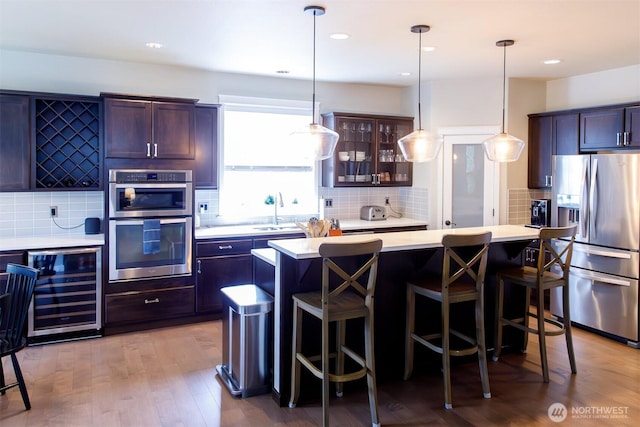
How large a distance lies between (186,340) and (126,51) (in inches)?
111

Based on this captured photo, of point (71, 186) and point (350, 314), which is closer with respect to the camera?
point (350, 314)

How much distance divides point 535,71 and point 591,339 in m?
2.90

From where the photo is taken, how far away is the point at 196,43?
438 cm

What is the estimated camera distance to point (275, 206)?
5.90m

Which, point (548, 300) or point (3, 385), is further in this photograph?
point (548, 300)

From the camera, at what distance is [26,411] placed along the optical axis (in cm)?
315

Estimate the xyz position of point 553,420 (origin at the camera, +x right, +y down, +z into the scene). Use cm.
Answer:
(147, 130, 308)

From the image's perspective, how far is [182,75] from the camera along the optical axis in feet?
18.0

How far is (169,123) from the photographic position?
486 centimetres

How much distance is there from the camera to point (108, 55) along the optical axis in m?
4.89

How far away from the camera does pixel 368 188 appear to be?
259 inches

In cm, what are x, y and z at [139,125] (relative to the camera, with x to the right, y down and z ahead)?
(-174, -85, 473)

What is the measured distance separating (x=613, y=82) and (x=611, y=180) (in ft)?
4.87

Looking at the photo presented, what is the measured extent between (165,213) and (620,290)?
172 inches

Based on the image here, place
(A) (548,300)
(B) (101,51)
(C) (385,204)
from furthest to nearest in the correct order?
(C) (385,204) → (A) (548,300) → (B) (101,51)

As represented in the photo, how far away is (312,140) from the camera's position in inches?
138

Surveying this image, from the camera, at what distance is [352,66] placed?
17.4ft

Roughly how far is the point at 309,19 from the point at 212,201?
2651mm

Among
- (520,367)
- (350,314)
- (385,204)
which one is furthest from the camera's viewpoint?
(385,204)

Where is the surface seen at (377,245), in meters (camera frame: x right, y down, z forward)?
(0.35, 0.19, 2.98)

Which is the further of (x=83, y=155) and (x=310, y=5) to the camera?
(x=83, y=155)

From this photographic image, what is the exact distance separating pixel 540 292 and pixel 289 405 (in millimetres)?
1995
